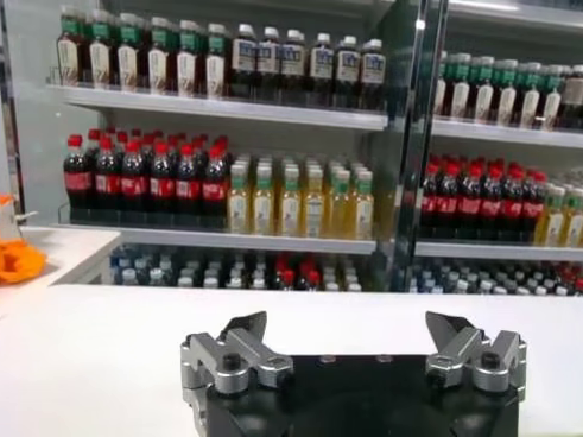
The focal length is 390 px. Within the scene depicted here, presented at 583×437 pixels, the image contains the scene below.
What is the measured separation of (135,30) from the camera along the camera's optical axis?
3.374 feet

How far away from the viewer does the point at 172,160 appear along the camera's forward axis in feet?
3.583

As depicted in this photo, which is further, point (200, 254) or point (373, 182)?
point (200, 254)

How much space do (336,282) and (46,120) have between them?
3.054 ft

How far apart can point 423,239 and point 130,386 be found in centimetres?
94.8

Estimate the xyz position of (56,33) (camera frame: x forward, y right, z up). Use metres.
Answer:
(1.078, -0.611, 0.481)

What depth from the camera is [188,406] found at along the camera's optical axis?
37.4 centimetres

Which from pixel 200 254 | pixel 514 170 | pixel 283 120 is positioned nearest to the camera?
pixel 283 120

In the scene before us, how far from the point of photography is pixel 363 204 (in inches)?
44.60

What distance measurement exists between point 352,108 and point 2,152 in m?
1.387

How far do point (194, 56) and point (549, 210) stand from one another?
3.746 feet

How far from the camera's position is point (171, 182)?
3.579 ft

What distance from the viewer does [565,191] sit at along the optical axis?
115.7 centimetres

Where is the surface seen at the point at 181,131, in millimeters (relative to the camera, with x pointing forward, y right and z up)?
(1366, -371, 295)

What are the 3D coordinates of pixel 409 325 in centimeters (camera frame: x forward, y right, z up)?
(53.2, 16.5, -15.0)

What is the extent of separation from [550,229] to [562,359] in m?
0.861

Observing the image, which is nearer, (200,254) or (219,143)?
(219,143)

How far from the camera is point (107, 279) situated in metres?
0.884

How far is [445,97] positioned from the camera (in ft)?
3.654

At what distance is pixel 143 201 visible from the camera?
1098 mm

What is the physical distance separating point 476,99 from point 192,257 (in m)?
1.017

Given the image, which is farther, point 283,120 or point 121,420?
point 283,120

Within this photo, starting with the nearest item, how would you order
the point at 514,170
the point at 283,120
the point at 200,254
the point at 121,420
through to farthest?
the point at 121,420
the point at 283,120
the point at 514,170
the point at 200,254
